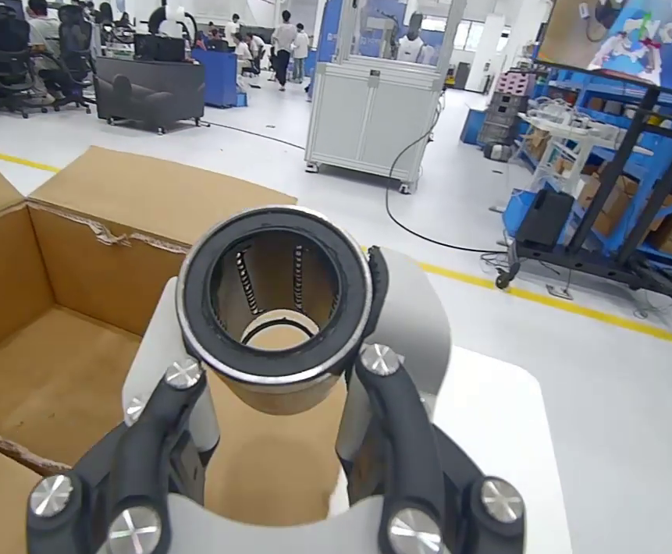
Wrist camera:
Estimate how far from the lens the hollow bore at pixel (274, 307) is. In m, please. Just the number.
0.134
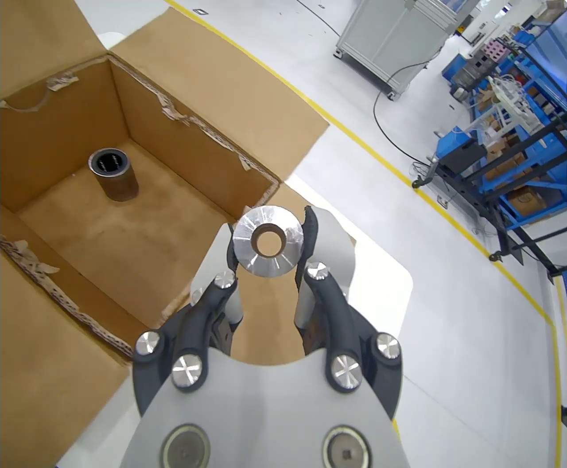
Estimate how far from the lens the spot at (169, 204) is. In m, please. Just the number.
0.364
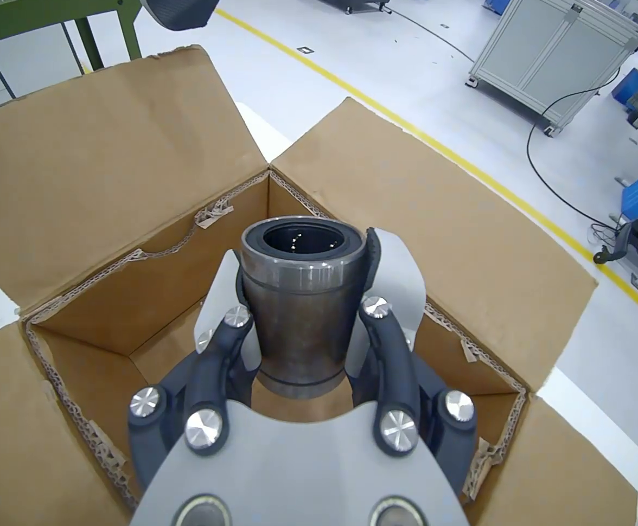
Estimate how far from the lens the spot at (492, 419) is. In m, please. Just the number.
0.202
